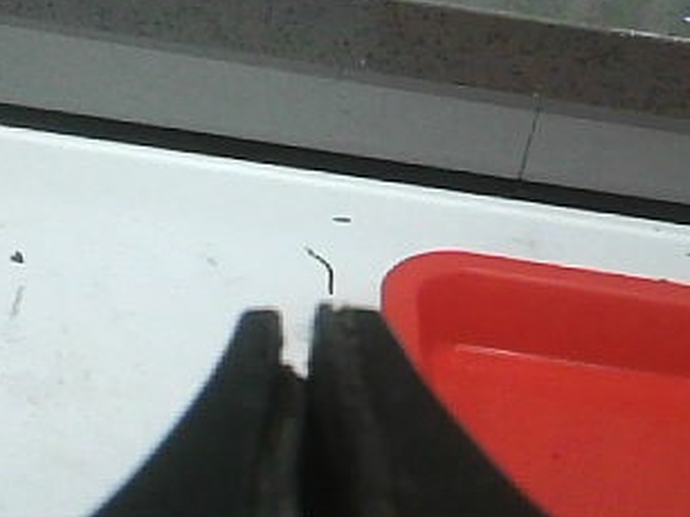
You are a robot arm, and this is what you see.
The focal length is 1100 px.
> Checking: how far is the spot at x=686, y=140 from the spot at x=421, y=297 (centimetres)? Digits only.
19.8
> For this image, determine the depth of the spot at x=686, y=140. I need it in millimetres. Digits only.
543
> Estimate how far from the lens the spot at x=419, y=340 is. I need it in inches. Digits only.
16.5
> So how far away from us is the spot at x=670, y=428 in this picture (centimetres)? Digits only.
42.0
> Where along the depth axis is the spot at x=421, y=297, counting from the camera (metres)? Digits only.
0.422
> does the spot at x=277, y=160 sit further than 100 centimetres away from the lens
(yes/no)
No.
